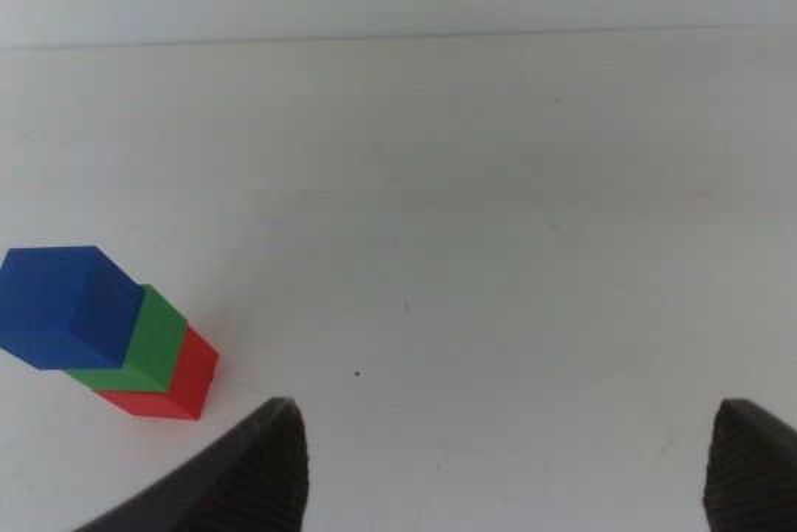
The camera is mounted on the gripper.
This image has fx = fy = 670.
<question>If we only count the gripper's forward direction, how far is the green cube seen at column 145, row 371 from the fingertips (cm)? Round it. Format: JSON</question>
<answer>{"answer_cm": 25}</answer>
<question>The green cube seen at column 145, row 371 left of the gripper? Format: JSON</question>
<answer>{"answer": true}</answer>
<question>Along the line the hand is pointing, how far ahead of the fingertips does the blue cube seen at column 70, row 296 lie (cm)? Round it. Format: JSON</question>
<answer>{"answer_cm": 22}</answer>
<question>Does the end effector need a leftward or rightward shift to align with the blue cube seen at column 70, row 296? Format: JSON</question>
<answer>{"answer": "left"}</answer>
